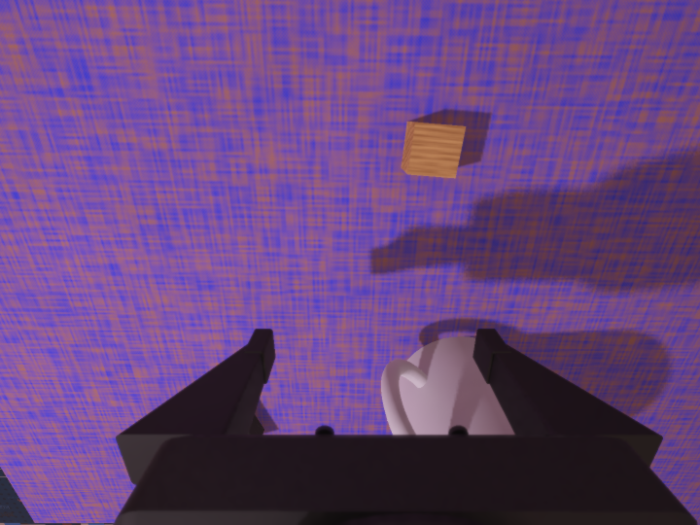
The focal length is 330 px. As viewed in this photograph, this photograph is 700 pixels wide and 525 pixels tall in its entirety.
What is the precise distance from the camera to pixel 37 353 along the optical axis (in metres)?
0.239

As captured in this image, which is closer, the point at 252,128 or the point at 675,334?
the point at 252,128

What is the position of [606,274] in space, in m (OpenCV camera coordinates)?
(0.164, 0.008, 0.214)

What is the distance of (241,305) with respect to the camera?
223 millimetres

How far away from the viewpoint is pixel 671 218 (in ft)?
0.654

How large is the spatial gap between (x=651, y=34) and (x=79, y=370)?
0.403m

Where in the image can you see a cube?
(432, 149)

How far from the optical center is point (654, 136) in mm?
181

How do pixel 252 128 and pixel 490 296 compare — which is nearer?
pixel 252 128

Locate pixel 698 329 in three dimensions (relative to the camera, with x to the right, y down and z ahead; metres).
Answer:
(0.241, 0.046, 0.231)

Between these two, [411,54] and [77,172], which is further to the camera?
[77,172]

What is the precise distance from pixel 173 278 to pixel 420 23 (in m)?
0.201

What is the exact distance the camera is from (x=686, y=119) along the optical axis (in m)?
0.177

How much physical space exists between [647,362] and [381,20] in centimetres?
28.7

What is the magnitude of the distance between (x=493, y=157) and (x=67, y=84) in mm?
226

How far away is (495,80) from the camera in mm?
170

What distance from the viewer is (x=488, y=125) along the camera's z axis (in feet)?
0.586

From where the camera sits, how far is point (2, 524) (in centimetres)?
157.8
